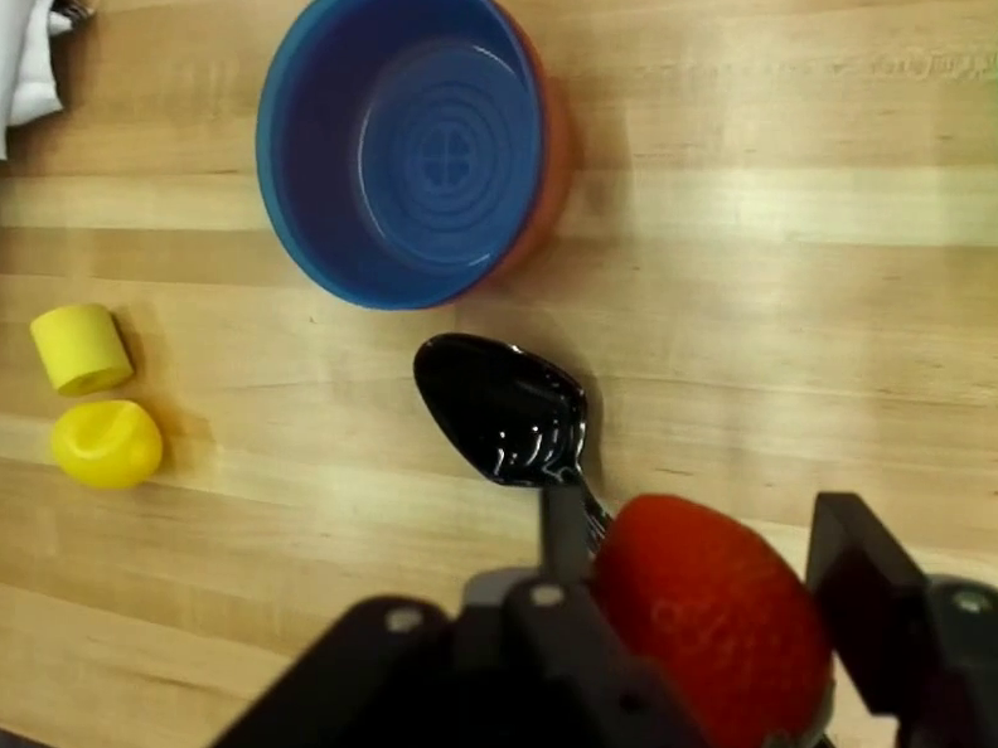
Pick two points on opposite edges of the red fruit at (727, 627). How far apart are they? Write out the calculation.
True span ~ 4.9 cm
Endpoints: (622, 508), (812, 724)
Span in the image = sqrt((812 - 622)**2 + (724 - 508)**2) = 288 px
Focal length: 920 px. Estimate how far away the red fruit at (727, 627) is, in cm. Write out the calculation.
Distance = focal length * true span / span in the image = 920 * 4.9 / 288 = 15.7 cm
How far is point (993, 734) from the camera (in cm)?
9.1
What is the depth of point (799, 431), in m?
0.345
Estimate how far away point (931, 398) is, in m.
0.326
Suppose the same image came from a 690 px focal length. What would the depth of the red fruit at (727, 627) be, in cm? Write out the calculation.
Distance = focal length * true span / span in the image = 690 * 4.9 / 288 = 11.7 cm
